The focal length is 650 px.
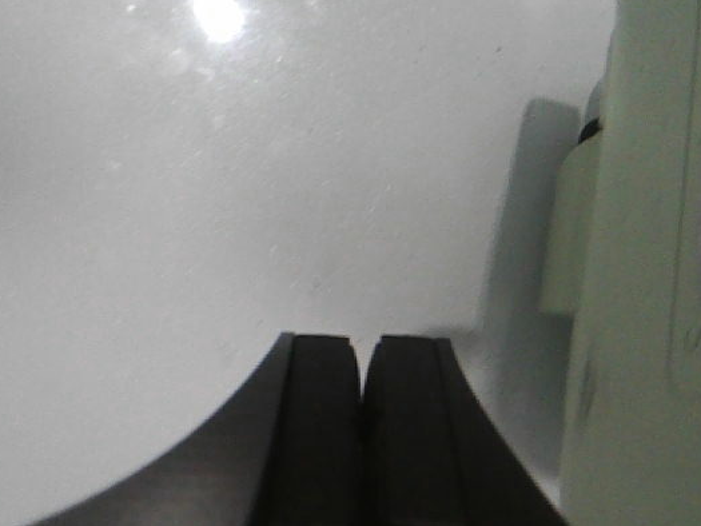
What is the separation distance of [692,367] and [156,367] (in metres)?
0.207

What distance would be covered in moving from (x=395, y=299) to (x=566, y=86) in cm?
15.8

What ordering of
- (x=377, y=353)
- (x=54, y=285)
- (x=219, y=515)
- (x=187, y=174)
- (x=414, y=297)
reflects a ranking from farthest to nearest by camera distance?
(x=414, y=297) → (x=187, y=174) → (x=54, y=285) → (x=377, y=353) → (x=219, y=515)

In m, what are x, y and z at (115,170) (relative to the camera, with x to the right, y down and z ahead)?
(-0.104, -0.041, 0.293)

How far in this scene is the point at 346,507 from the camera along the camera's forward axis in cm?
7.6

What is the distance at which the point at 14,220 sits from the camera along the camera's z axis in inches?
10.99

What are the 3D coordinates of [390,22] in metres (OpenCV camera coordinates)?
(0.021, -0.126, 0.337)

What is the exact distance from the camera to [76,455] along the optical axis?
275 millimetres

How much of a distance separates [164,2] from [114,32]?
0.093ft

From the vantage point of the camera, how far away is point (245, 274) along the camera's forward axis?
0.990ft

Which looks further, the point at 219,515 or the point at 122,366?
the point at 122,366

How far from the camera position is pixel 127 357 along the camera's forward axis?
0.285 metres

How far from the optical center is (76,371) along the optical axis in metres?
0.279

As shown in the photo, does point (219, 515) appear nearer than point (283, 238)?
Yes

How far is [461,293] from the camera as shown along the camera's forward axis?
1.078ft

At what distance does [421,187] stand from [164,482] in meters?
0.268

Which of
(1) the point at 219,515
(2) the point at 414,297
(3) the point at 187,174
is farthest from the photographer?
(2) the point at 414,297

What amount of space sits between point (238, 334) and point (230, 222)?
0.169ft

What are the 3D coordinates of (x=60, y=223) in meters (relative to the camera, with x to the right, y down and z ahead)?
(-0.124, -0.017, 0.284)

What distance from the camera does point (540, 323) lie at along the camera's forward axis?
0.337 meters

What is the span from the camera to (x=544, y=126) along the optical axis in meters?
0.353

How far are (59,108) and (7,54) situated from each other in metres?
0.032

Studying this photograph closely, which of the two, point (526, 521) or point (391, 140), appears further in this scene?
point (391, 140)
